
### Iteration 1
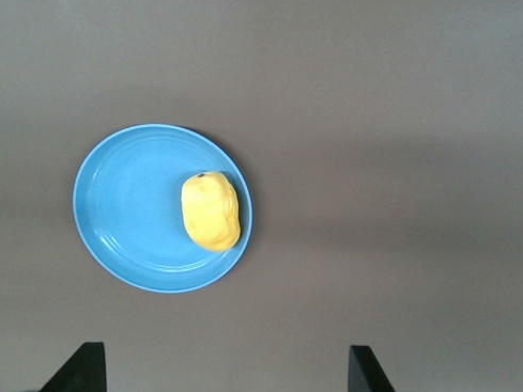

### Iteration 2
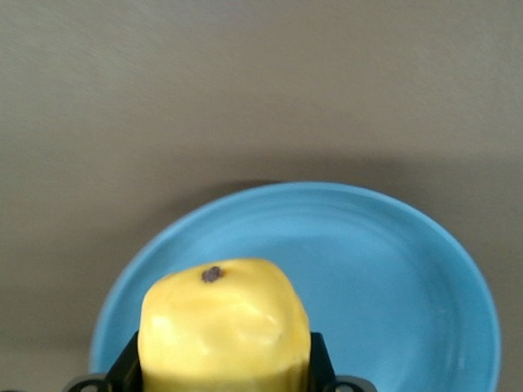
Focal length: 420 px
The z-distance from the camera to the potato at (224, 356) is 5 inches.
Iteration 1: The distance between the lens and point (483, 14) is 16 inches.
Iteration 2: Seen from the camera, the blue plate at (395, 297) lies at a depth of 8 inches.
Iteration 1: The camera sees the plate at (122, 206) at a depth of 19 inches.
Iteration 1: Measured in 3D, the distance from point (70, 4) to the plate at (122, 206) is 8 inches.
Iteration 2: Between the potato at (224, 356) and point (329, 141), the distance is 5 inches.
